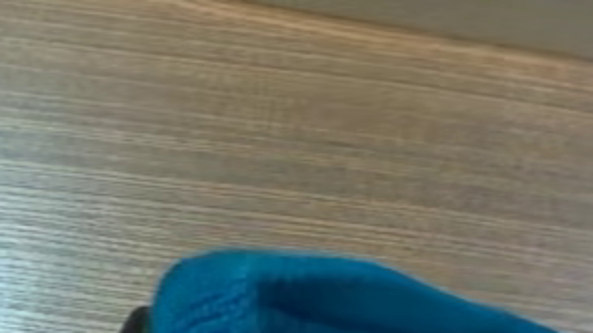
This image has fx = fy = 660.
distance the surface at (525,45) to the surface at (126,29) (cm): 22.1
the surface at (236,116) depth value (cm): 34.4
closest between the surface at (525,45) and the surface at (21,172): surface at (21,172)
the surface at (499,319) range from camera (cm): 33.0
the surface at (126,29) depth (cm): 34.7
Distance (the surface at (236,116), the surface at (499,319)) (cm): 15.7
